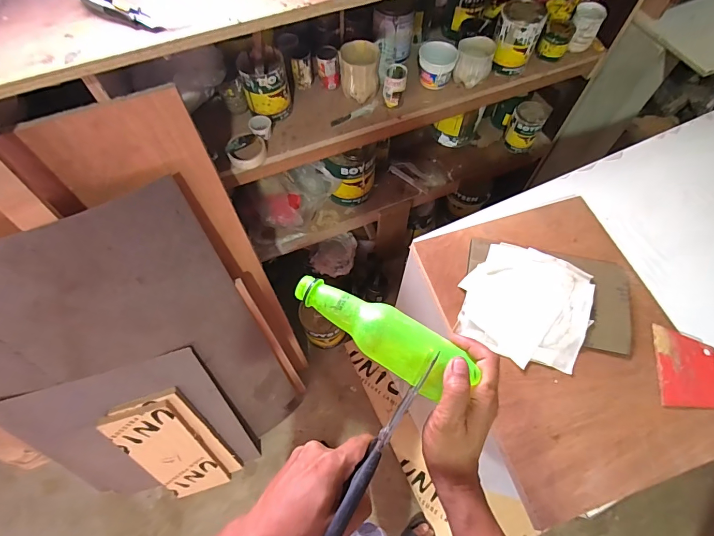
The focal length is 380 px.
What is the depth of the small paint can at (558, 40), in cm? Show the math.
Edges: (563, 21), (547, 61)
Actual size across the line of sight ≈ 11.2 cm
Size in pixels = √((563 - 547)² + (61 - 21)²) = 43 px
Depth = focal length × actual size / size in pixels = 380 × 11.2 / 43 = 99.0 cm
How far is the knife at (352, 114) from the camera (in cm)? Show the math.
Edges: (331, 126), (378, 104)
Actual size across the line of sight ≈ 12.8 cm
Size in pixels = √((378 - 331)² + (126 - 104)²) = 52 px
Depth = focal length × actual size / size in pixels = 380 × 12.8 / 52 = 93.5 cm
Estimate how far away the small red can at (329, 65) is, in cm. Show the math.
Edges: (325, 45), (330, 90)
Actual size across the line of sight ≈ 11.2 cm
Size in pixels = √((330 - 325)² + (90 - 45)²) = 45 px
Depth = focal length × actual size / size in pixels = 380 × 11.2 / 45 = 94.6 cm
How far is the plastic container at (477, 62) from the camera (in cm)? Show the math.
Edges: (473, 36), (473, 87)
Actual size across the line of sight ≈ 12.5 cm
Size in pixels = 87 - 36 = 51 px
Depth = focal length × actual size / size in pixels = 380 × 12.5 / 51 = 93.1 cm
